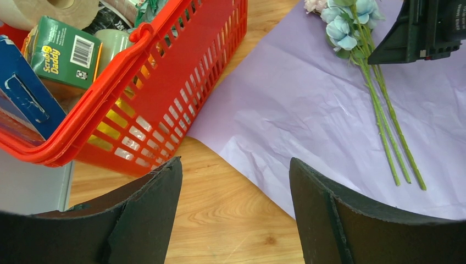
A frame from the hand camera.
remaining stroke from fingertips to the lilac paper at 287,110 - 23.0 cm
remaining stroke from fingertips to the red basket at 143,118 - 12.1 cm
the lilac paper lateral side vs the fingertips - Right
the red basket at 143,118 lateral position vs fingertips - 11.7 cm left
